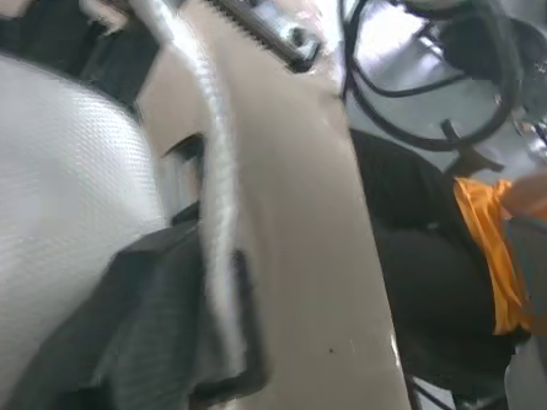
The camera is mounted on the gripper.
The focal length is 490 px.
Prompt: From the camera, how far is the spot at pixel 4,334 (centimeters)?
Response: 7.5 cm

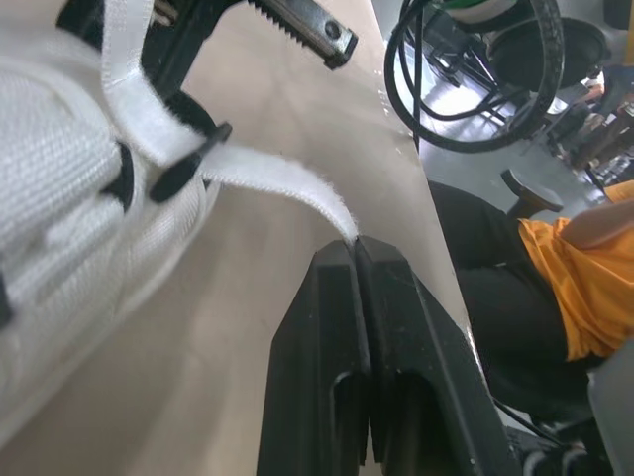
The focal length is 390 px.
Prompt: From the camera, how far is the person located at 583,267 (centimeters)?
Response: 89.8 cm

